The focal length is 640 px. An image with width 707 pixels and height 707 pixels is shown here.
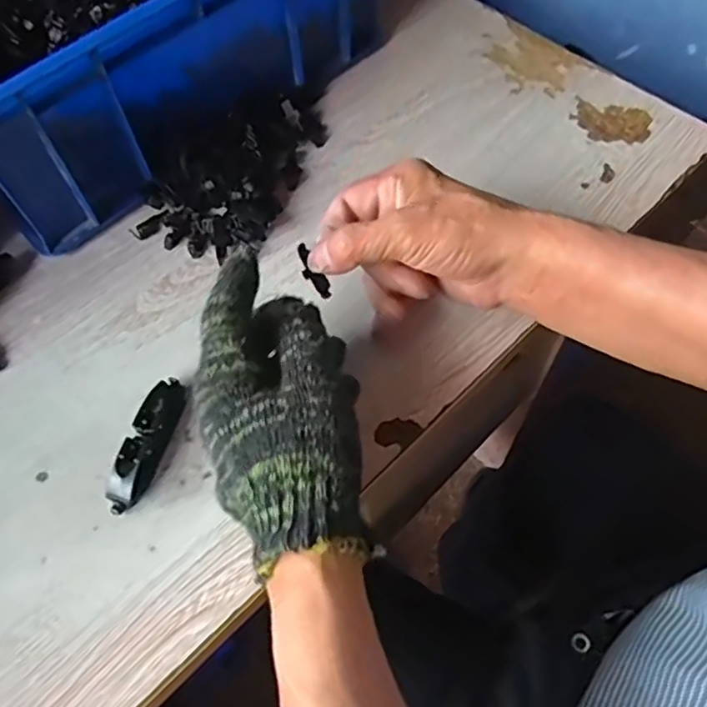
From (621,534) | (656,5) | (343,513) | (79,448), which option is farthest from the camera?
(656,5)

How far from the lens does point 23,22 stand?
48.9cm

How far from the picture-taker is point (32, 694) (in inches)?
12.77

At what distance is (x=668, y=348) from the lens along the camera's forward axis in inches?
13.41

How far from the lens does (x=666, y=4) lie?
77.4 centimetres

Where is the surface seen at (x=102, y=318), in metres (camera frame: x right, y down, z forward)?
(-0.168, -0.024, 0.429)

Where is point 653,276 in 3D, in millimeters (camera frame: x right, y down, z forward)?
(152, -39, 324)

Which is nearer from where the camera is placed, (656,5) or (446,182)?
(446,182)

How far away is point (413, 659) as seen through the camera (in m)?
0.51

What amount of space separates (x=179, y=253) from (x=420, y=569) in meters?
0.78

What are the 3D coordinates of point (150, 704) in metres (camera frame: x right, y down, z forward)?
(-0.103, 0.178, 0.324)

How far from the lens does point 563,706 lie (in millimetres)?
410

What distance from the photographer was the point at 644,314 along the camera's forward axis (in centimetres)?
33.2

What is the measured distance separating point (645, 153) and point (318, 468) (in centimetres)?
35.8

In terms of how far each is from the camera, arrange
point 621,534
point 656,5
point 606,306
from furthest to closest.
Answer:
point 656,5
point 621,534
point 606,306

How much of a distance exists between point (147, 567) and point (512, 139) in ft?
1.27

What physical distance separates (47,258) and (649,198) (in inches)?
16.82

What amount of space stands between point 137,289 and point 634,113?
1.292ft

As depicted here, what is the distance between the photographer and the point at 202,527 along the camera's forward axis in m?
0.36

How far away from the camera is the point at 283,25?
18.40 inches

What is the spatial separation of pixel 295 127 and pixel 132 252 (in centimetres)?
15.7

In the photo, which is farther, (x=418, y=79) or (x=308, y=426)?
(x=418, y=79)
